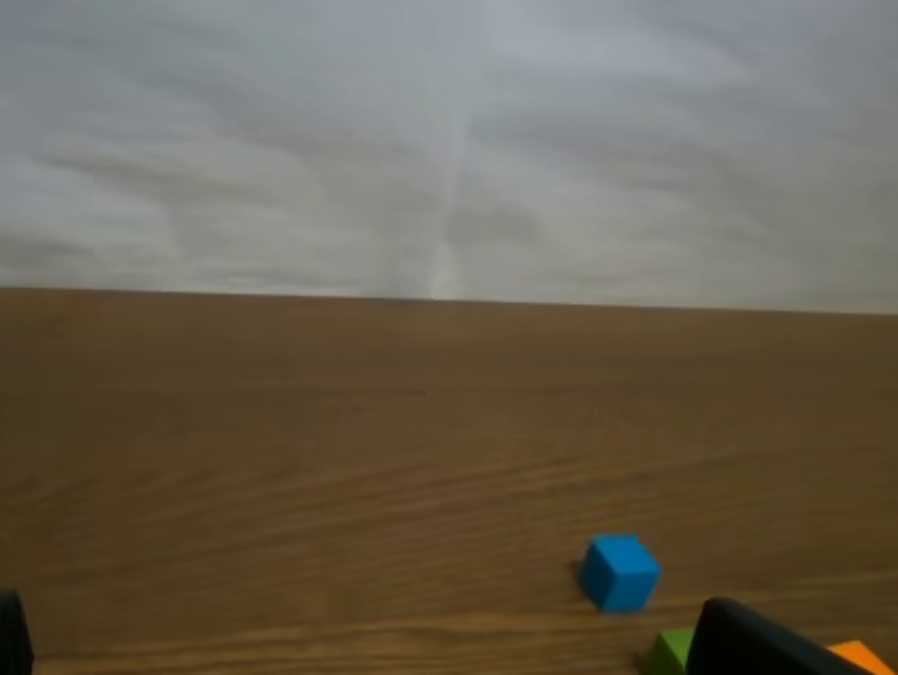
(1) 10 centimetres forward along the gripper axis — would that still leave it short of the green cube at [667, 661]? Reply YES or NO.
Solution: YES
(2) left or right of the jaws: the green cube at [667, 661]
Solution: right
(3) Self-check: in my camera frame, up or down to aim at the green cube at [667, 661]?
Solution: down
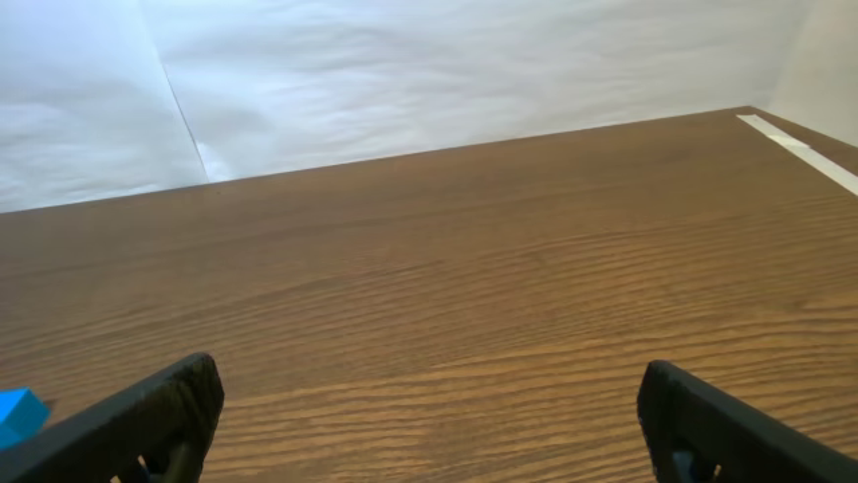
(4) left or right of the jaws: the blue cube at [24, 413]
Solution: left
